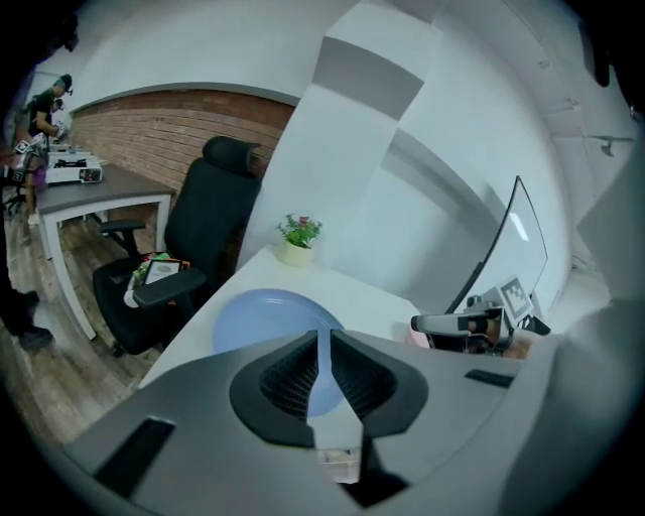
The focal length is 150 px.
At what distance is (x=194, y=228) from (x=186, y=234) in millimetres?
58

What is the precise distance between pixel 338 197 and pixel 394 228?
0.423 metres

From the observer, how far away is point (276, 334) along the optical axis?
0.866 ft

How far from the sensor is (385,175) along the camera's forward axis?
2.374ft

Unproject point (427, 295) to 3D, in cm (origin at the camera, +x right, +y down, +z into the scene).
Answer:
(75.3, 28.4, 98.4)

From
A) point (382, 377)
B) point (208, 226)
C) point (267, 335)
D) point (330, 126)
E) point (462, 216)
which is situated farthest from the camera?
point (462, 216)

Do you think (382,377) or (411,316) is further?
(411,316)

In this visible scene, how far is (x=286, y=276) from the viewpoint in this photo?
468mm

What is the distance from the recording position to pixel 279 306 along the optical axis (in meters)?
0.313

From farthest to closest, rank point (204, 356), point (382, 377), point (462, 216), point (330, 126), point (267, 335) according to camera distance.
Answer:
1. point (462, 216)
2. point (330, 126)
3. point (267, 335)
4. point (204, 356)
5. point (382, 377)

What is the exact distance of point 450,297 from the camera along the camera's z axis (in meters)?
1.004

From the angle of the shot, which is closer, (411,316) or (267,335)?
(267,335)

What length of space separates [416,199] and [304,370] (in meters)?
0.956

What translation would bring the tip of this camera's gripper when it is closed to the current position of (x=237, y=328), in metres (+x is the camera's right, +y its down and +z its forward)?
(-0.158, 0.067, 0.114)

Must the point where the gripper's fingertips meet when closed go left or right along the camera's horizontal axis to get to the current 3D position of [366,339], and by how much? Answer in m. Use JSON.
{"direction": "right", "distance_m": 0.019}

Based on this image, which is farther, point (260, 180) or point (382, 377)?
point (260, 180)

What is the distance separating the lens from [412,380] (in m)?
0.045

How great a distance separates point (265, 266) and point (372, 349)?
442mm

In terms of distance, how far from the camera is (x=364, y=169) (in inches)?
21.73

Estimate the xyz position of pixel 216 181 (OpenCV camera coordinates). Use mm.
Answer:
(-507, -351, 574)

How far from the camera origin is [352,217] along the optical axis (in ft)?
2.012

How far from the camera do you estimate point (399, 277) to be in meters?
0.926

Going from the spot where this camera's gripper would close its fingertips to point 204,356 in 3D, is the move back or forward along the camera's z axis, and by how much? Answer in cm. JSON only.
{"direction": "forward", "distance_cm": 5.0}

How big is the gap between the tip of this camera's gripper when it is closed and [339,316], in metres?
0.316

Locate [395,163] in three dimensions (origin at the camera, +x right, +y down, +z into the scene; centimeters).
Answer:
(37.6, -50.5, 70.1)

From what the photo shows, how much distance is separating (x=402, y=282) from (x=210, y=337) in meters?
1.020

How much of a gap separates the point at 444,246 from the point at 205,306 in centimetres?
120.7
